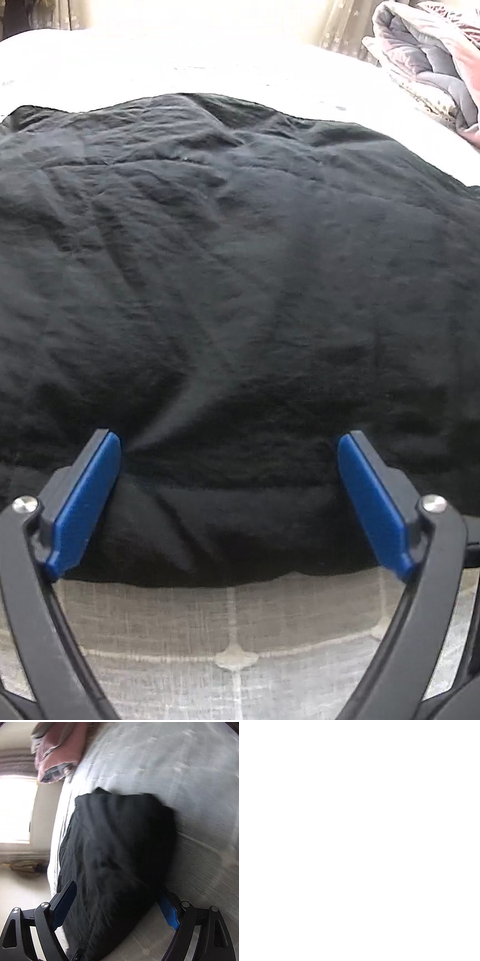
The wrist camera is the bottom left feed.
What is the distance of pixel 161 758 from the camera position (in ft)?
0.383

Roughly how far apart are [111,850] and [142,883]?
0.127ft

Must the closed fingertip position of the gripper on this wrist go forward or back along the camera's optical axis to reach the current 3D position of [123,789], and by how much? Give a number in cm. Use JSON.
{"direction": "forward", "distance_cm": 5.1}

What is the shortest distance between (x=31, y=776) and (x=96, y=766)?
230.8 centimetres

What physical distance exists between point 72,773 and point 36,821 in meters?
2.002

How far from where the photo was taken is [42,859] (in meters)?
2.124

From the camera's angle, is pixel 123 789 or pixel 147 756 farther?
pixel 123 789

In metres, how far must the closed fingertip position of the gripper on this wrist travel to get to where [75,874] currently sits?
0.117

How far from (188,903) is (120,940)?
124 mm

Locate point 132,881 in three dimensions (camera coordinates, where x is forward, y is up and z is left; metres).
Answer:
(0.090, -0.033, -0.011)

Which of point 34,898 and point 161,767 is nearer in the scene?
point 161,767

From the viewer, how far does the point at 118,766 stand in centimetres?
19.8

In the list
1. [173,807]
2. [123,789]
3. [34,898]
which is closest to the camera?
[173,807]

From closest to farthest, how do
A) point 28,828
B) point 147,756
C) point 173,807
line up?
point 173,807 → point 147,756 → point 28,828

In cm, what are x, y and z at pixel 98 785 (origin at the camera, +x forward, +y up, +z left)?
(26.3, 14.5, 5.2)

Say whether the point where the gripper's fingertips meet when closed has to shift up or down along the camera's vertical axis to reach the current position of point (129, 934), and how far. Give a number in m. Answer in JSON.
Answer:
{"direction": "down", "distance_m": 0.090}

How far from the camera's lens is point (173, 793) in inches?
4.16

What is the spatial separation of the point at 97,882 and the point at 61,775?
3.593 ft

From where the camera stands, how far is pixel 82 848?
0.639 feet

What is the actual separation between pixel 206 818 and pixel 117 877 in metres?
0.099

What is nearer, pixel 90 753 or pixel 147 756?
pixel 147 756

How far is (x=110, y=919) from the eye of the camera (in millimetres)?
101

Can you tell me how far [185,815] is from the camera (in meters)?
0.095

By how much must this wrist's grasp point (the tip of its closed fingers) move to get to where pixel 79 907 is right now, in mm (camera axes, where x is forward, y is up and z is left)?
(44, -74, 68)

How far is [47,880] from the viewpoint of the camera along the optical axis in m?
2.049

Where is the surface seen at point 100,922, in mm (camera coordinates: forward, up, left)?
(113, -101, 24)

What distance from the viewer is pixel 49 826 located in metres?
2.226
